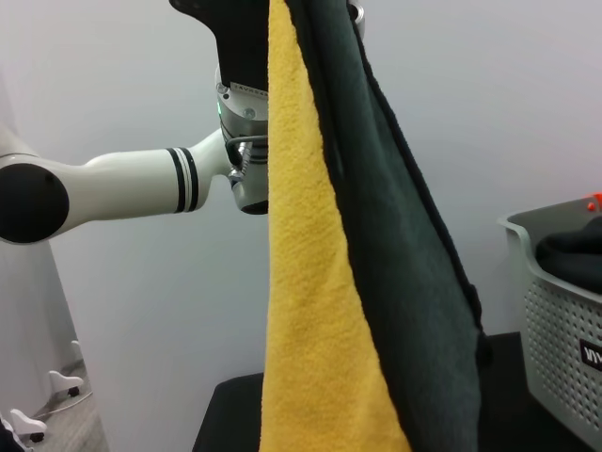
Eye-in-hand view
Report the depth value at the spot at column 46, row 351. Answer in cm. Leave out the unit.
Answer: 279.6
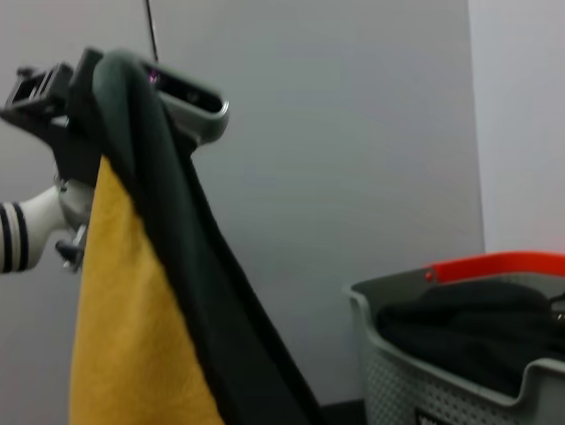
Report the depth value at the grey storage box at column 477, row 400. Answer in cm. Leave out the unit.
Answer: 42.0
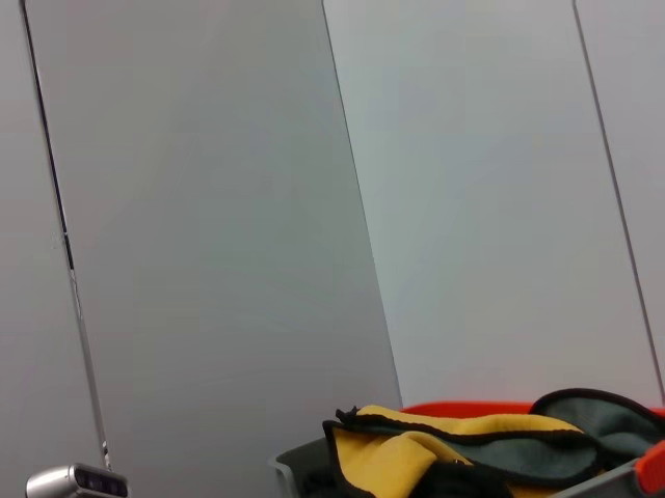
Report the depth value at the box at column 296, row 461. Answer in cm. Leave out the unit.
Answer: 67.0
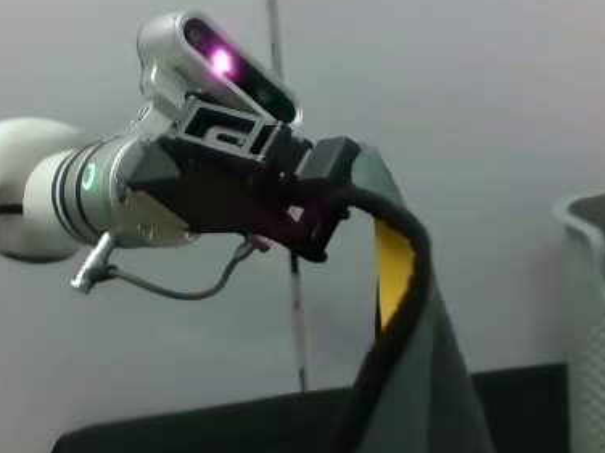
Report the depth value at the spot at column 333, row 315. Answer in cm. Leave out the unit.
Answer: 80.2
